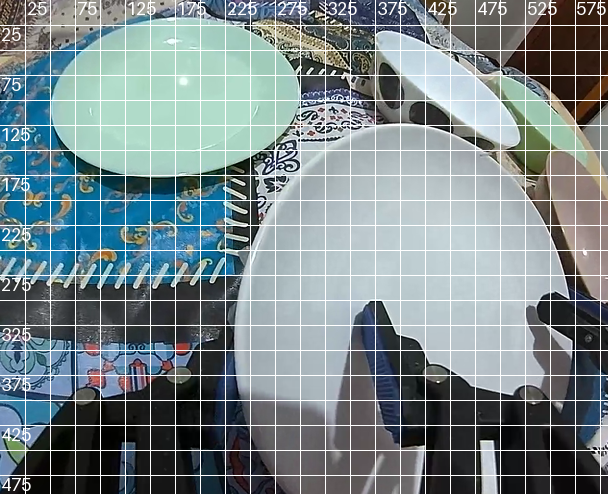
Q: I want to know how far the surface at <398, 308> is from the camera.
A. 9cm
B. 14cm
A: B
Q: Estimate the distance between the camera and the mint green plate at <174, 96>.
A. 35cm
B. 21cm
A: B
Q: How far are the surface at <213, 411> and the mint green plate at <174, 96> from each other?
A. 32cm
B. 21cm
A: B
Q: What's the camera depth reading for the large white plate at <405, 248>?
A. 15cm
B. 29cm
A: A
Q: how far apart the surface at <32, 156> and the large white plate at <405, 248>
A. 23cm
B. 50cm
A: A
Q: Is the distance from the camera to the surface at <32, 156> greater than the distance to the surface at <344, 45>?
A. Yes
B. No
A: B
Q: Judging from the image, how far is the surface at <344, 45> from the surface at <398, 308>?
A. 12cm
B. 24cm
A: B
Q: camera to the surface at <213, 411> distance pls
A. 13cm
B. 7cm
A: B
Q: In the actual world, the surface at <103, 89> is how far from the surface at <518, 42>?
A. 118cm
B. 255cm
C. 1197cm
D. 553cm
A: B
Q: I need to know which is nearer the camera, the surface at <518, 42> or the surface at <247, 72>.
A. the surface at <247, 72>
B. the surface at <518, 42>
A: A
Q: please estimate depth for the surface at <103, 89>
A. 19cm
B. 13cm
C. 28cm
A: A
